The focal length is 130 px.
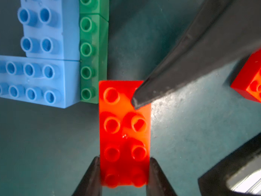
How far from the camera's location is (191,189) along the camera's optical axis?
18.7 cm

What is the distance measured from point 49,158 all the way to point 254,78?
0.765 ft

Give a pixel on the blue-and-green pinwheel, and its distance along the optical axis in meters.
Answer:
(63, 72), 0.090 meters

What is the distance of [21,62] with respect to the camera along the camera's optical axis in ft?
0.303

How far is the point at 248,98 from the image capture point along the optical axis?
0.159 metres

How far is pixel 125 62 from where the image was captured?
0.127 m

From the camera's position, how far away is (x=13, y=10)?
0.327 ft

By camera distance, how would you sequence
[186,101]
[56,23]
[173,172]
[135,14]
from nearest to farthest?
[56,23] → [135,14] → [186,101] → [173,172]

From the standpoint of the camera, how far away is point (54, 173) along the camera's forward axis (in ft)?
0.467

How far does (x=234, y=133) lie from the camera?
176 millimetres

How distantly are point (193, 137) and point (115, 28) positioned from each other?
15.0 centimetres

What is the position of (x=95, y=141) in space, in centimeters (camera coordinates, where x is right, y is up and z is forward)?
(-3.9, -4.6, 14.2)

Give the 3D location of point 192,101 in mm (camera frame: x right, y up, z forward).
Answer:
(72, -4, 152)

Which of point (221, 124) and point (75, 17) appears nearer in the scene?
point (75, 17)

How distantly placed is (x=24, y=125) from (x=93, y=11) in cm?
12.1

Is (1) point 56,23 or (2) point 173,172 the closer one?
(1) point 56,23

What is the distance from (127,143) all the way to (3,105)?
0.409ft

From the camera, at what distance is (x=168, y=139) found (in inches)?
6.26
